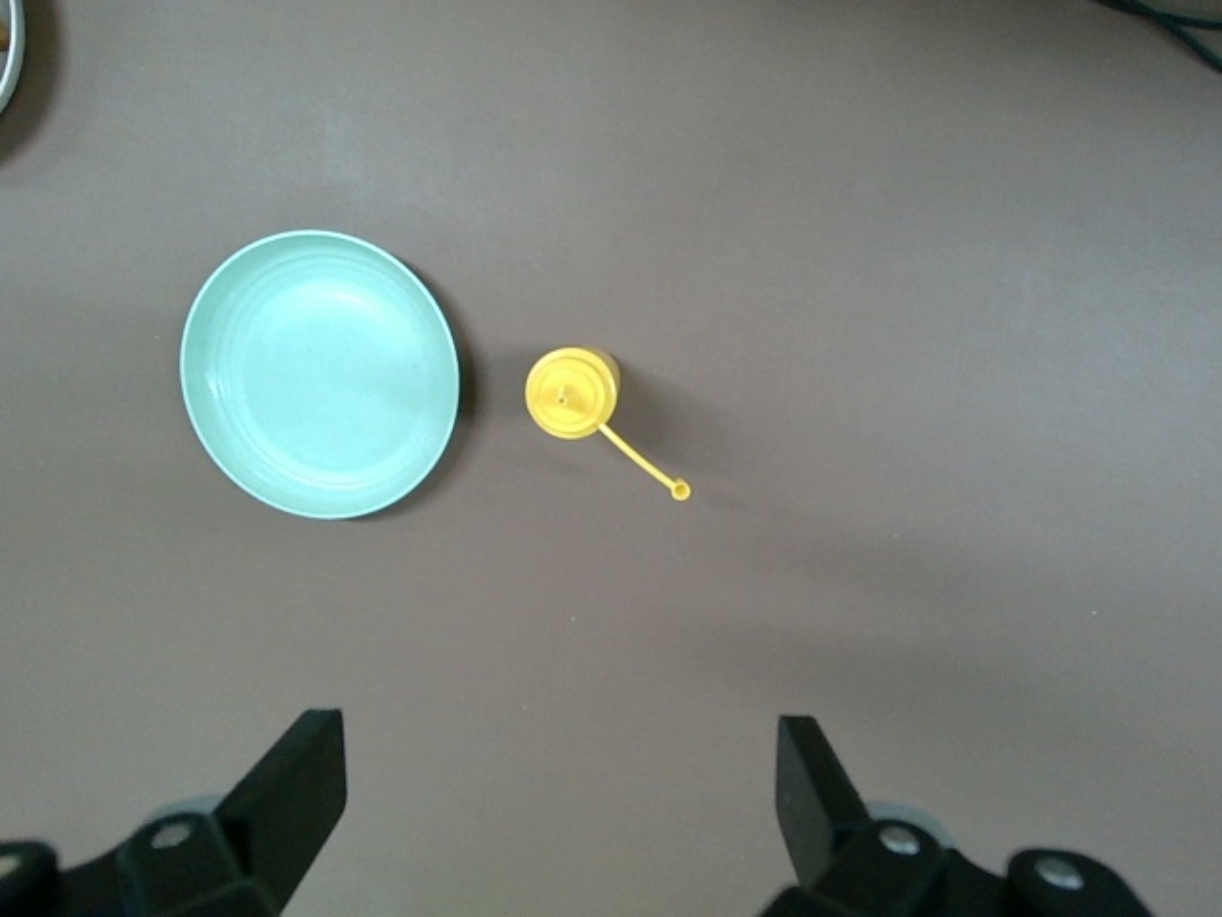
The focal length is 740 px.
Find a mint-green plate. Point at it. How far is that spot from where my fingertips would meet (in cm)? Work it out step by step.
Where the fingertips would meet: at (567, 730), depth ≈ 16.4 cm
Mint-green plate: at (319, 358), depth ≈ 52.6 cm
Forward = object depth - fingertip depth = 52.6 - 16.4 = 36.2 cm
Right of the fingertips ≈ -20.0 cm
Down from the fingertips ≈ -13.3 cm
Straight-line distance = sqrt(forward^2 + right^2 + down^2) = sqrt(36.2^2 + (-20.0)^2 + (-13.3)^2) = 43.4 cm
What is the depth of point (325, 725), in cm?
13.9
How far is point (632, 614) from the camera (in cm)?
55.3
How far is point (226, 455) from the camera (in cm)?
52.7
